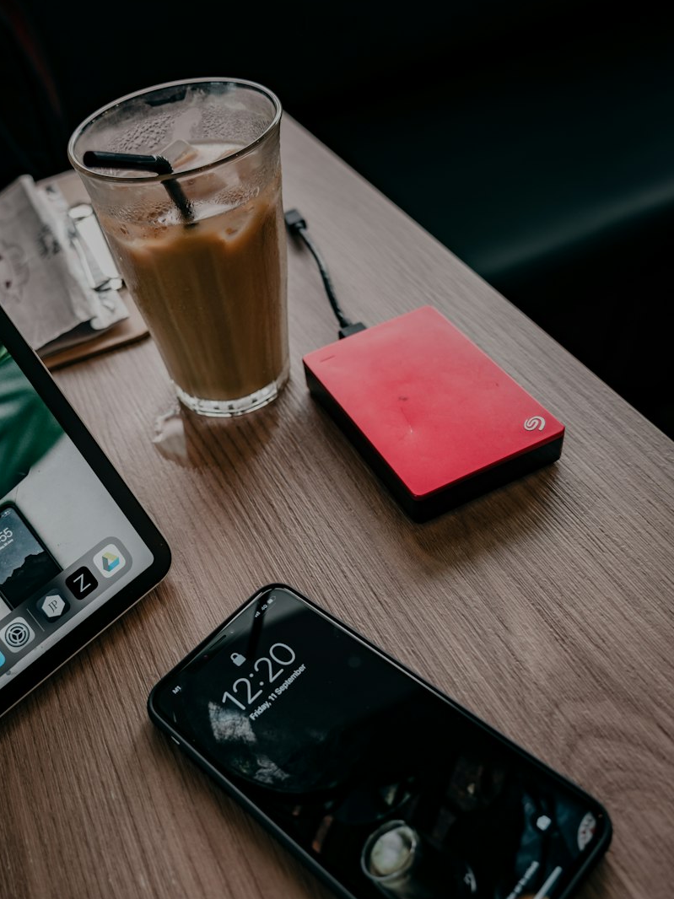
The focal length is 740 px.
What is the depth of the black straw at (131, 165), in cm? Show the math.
Opposite edges: (83, 155), (193, 217)
True size ≈ 6.8 cm
Size in the image = sqrt((193 - 83)^2 + (217 - 155)^2) = 126 px
Distance from the camera = focal length * true size / size in the image = 740 * 6.8 / 126 = 39.9 cm
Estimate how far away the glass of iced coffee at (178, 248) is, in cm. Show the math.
Opposite edges: (190, 80), (201, 416)
True size ≈ 20.2 cm
Size in the image = sqrt((201 - 190)^2 + (416 - 80)^2) = 336 px
Distance from the camera = focal length * true size / size in the image = 740 * 20.2 / 336 = 44.5 cm
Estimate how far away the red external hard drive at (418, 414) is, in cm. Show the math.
Opposite edges: (370, 327), (498, 487)
True size ≈ 12.1 cm
Size in the image = sqrt((498 - 370)^2 + (487 - 327)^2) = 205 px
Distance from the camera = focal length * true size / size in the image = 740 * 12.1 / 205 = 43.7 cm
